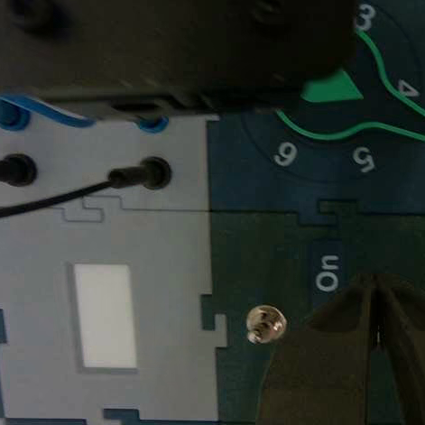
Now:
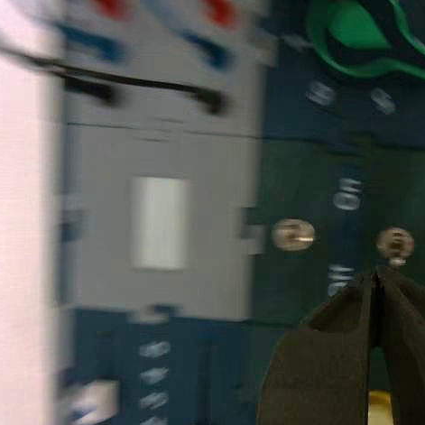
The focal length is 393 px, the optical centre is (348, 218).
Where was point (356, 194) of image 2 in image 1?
[335, 272]
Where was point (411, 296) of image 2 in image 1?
on the gripper
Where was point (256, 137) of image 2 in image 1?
[210, 210]
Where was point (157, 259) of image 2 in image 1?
[100, 361]
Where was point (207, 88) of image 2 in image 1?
[145, 159]
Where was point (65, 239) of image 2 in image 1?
out of view
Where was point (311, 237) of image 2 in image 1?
[285, 325]
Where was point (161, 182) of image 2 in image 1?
[97, 270]
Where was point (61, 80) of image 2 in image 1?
out of view
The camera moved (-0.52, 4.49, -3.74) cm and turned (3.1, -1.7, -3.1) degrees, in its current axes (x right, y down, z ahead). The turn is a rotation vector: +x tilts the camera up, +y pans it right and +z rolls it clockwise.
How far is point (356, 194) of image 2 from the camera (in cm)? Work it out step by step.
Same point in image 1: (335, 272)
Lens distortion: small
Without the rotation = (335, 272) rotated by (-3.1, 1.7, 3.1) degrees = (343, 293)
Parallax in y = 293 − 194 = 99 px
Pixels from centre = 293 − 218 = 75 px
Depth = (focal length × move down − pixels from centre × move ahead) ÷ parallax = (393 × 4.49 − 75 × (-3.74)) ÷ 99 = (1764.57 − (-280.5)) ÷ 99 = 2045.07 ÷ 99 = 20.7 cm
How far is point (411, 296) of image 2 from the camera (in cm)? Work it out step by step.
Same point in image 1: it moves with the camera, so can't triangulate
Depth by eye ≈ 10.9 cm
